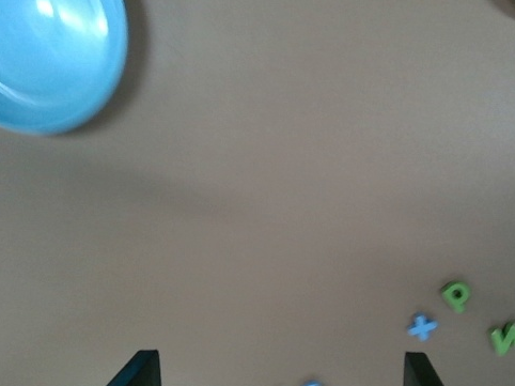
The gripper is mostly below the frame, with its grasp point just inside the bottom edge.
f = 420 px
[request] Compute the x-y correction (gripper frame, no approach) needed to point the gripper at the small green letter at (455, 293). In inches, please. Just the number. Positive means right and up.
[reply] [6.7, -1.7]
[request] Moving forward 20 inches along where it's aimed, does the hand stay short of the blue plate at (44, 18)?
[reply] no
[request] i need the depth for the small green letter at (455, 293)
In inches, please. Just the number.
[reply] 17.7
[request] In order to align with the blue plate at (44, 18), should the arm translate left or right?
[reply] left
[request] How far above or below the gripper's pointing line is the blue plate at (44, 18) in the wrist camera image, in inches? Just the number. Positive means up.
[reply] 9.0
